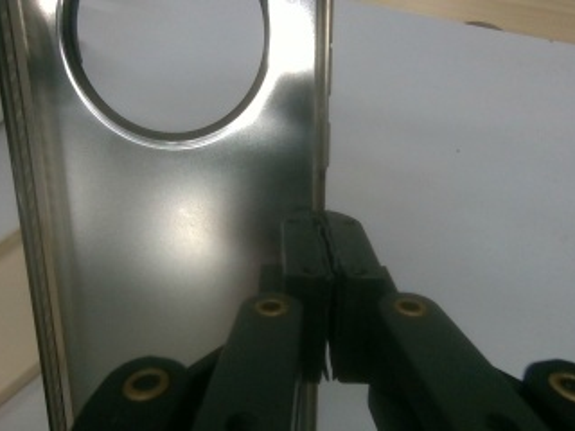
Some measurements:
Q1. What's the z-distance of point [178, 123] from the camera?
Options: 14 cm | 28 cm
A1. 28 cm

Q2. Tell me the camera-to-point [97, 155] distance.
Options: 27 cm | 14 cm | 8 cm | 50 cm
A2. 14 cm

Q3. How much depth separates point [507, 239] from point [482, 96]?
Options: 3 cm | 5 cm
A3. 5 cm

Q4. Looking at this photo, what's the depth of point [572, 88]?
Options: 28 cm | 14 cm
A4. 28 cm

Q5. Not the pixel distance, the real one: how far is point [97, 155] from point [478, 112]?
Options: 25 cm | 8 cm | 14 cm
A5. 25 cm

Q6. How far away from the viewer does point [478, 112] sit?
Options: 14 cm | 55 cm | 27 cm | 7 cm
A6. 27 cm

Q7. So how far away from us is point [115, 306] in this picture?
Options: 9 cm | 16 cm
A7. 16 cm

